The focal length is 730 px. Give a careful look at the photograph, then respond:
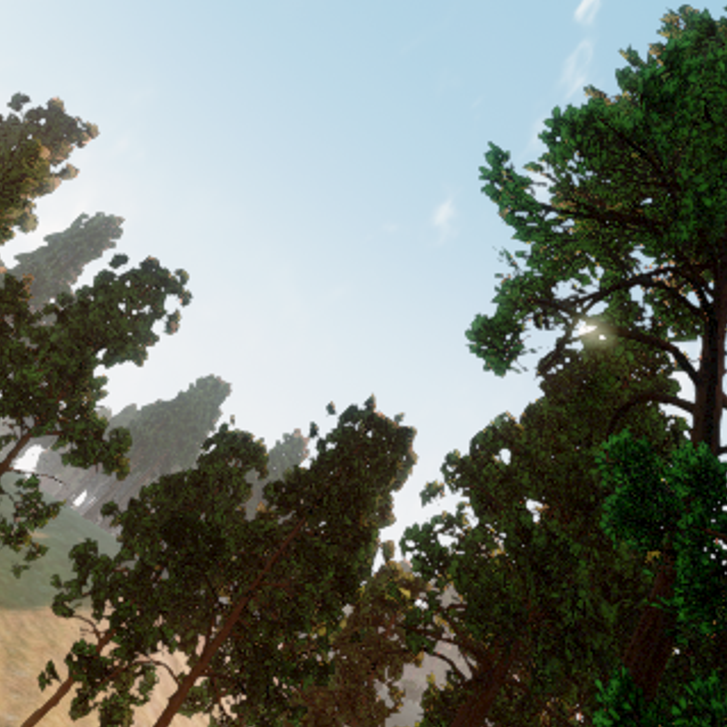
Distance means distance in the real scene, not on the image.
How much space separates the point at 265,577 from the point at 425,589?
17.7 meters

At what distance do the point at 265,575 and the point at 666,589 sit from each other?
15857 millimetres

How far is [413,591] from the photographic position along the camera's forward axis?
1947 inches

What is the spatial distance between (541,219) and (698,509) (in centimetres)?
1069

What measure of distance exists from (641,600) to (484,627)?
681 cm

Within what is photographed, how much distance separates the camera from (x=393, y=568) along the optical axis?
4606 centimetres

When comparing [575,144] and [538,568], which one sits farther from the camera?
[538,568]

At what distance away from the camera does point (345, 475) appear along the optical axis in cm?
3665

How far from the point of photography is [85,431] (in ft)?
150

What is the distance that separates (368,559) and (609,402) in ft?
48.5

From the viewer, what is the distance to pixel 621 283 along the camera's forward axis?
91.2ft

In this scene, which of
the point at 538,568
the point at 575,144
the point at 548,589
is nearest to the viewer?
the point at 575,144

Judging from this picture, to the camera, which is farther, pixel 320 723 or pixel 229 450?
pixel 229 450

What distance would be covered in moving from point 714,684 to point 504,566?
65.1ft

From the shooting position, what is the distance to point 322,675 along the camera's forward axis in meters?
31.3

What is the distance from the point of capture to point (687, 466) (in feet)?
52.1

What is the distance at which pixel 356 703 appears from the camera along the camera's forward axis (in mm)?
45001

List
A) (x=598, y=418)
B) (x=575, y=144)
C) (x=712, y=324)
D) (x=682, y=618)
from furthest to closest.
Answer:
1. (x=598, y=418)
2. (x=575, y=144)
3. (x=712, y=324)
4. (x=682, y=618)

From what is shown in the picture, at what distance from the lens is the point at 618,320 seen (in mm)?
31810

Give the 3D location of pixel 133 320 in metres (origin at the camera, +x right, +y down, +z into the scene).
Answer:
(-15.43, -3.41, 52.01)

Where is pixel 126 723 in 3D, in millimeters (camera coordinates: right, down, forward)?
(-11394, 17332, 41465)

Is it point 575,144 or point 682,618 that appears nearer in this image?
point 682,618

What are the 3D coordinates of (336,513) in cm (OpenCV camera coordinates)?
(-87, 581, 3144)
